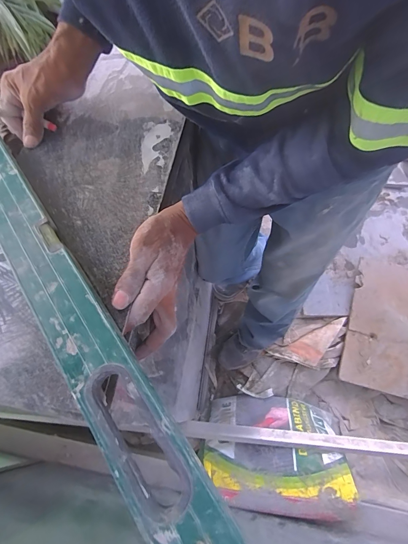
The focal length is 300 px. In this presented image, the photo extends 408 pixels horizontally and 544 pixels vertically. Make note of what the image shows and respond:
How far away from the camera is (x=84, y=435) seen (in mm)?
1025

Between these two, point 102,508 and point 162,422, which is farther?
point 102,508

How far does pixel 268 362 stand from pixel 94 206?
2.861 feet

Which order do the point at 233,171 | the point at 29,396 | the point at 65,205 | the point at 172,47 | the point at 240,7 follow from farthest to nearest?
the point at 65,205, the point at 233,171, the point at 29,396, the point at 172,47, the point at 240,7

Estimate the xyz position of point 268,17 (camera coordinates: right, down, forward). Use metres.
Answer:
(0.035, -0.137, 0.161)

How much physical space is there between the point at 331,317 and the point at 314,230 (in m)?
0.703

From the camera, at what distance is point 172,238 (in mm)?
318

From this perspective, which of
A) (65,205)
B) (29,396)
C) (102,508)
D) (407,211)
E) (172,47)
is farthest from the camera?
(407,211)

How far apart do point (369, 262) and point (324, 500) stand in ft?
2.460

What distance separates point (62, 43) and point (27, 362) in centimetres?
37.7

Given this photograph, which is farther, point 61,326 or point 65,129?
point 65,129

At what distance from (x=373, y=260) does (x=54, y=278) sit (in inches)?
42.91

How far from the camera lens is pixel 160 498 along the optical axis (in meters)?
0.799

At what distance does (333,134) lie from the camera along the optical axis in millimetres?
285

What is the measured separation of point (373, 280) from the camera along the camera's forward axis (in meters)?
1.064

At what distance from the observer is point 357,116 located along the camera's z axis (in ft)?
0.781

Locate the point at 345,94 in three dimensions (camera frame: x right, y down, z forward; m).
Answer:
(0.129, -0.161, 0.271)

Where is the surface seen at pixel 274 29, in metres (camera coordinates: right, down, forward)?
(0.039, -0.135, 0.167)

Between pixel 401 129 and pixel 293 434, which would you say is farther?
pixel 293 434

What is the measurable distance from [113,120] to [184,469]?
44.7 cm

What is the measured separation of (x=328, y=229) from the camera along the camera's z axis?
46.4 centimetres

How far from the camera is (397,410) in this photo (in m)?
1.024

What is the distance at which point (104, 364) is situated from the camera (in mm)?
268
